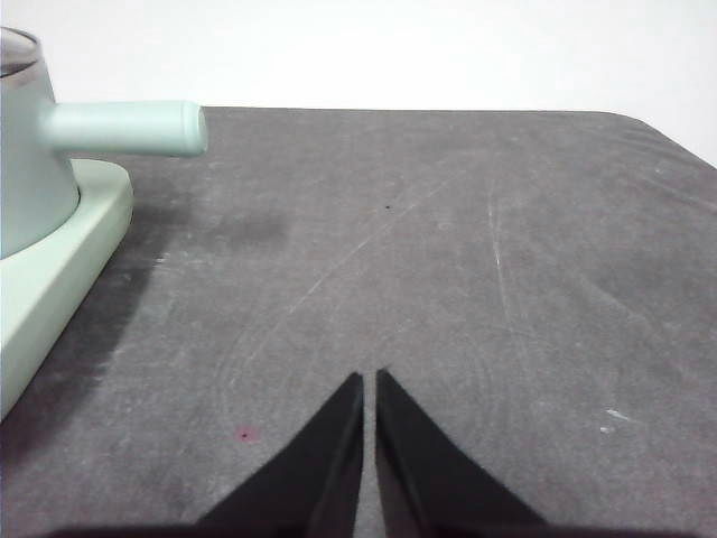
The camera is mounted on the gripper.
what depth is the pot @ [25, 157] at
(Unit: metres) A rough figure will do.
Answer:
About 0.27 metres
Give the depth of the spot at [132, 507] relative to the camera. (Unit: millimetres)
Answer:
About 217 millimetres
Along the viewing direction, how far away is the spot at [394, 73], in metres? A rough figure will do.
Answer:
About 0.68 metres
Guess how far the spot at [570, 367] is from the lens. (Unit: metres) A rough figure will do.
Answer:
About 0.30 metres
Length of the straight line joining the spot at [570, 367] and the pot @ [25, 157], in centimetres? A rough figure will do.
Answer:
About 32 centimetres
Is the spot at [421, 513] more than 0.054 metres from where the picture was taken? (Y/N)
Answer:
Y
